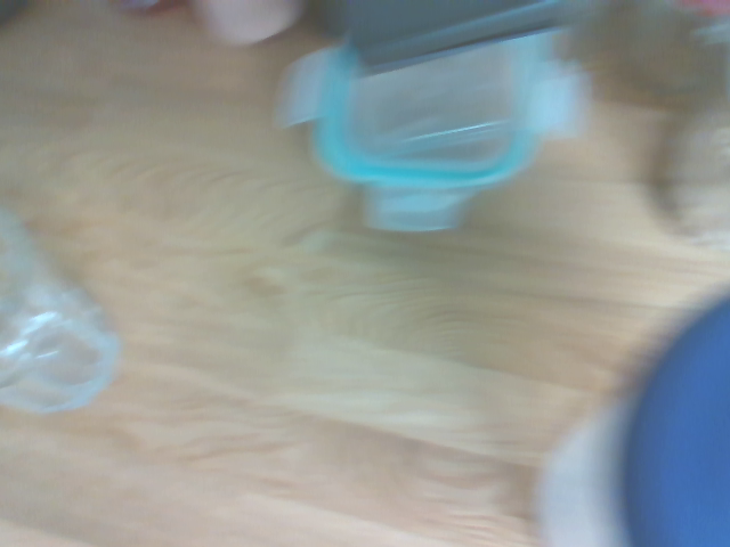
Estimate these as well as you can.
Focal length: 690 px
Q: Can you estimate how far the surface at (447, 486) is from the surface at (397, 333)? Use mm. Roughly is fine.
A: Best guess: 92 mm.
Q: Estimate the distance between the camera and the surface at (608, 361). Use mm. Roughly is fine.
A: Its depth is about 410 mm.
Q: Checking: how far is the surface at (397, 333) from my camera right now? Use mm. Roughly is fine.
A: Roughly 421 mm from the viewpoint.
